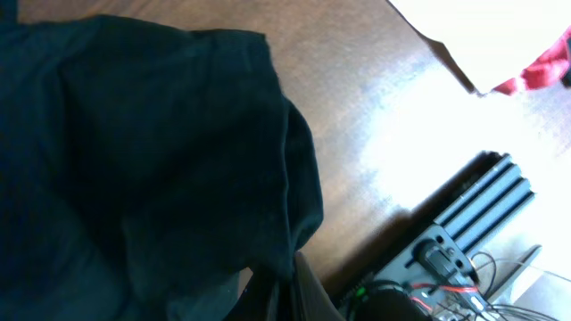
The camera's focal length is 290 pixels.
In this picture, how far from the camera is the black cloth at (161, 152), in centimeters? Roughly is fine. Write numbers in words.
twenty-six centimetres
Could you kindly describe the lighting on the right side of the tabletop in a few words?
Bright, with a strong glare.
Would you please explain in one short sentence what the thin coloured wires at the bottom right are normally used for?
They are normally used to carry electrical power or signals.
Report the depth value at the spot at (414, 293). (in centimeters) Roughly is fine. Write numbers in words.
twenty-seven centimetres
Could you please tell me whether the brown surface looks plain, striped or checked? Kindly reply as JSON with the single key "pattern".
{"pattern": "plain"}
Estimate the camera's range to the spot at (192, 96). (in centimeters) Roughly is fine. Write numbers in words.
twenty-five centimetres
